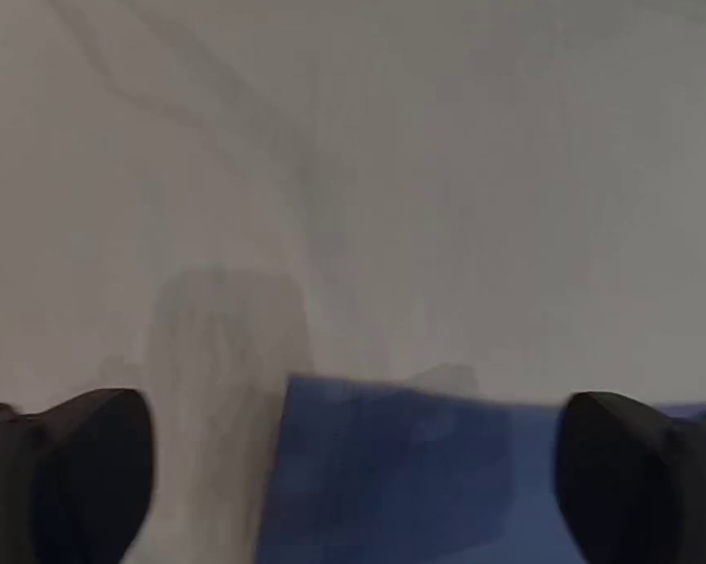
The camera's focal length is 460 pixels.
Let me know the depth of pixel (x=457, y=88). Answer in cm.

~21.3 centimetres.

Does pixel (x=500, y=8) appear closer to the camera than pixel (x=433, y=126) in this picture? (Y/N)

N.

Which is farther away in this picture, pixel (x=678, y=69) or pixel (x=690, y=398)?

Pixel (x=678, y=69).

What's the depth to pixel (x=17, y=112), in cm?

~15.9 centimetres.

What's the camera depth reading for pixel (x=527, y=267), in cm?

~17.4 centimetres.

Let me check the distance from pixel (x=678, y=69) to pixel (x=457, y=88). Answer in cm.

~22.5 centimetres.

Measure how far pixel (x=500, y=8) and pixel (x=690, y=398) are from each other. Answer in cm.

~25.7 centimetres.

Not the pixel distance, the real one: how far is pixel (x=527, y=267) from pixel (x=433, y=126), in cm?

~7.6 centimetres.

